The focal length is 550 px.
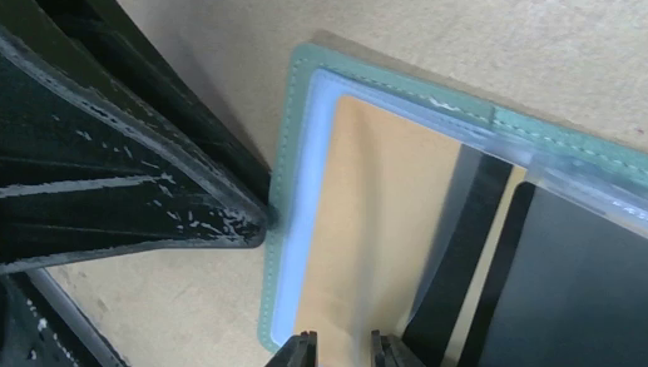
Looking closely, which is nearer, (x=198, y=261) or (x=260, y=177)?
(x=260, y=177)

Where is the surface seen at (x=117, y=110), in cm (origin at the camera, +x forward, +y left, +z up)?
(12.6, 4.6, 1.6)

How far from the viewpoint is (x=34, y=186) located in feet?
0.45

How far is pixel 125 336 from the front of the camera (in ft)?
0.86

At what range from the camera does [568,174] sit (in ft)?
0.38

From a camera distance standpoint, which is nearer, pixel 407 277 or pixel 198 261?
pixel 407 277

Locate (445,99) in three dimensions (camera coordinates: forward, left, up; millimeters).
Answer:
(131, -29, 20)

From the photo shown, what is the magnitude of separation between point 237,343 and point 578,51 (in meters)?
0.15

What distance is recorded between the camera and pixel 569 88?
112 mm

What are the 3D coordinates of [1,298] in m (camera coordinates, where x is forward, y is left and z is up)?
(0.338, 0.198, -0.071)

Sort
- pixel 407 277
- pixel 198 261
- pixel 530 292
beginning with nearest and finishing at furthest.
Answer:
pixel 530 292 < pixel 407 277 < pixel 198 261

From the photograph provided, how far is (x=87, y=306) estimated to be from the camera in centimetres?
27.9

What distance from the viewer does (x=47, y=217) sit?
0.15 meters

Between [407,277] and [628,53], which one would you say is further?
[407,277]

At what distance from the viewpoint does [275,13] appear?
6.33 inches

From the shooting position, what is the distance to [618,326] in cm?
11.2

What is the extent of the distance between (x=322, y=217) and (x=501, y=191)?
0.06 metres

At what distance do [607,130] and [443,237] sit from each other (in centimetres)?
4.6

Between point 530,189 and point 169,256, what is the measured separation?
15.1cm

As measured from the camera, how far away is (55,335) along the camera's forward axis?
305 millimetres

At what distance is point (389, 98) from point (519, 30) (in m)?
0.04

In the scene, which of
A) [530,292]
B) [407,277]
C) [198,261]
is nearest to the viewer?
[530,292]

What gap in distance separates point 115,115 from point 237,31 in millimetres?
59
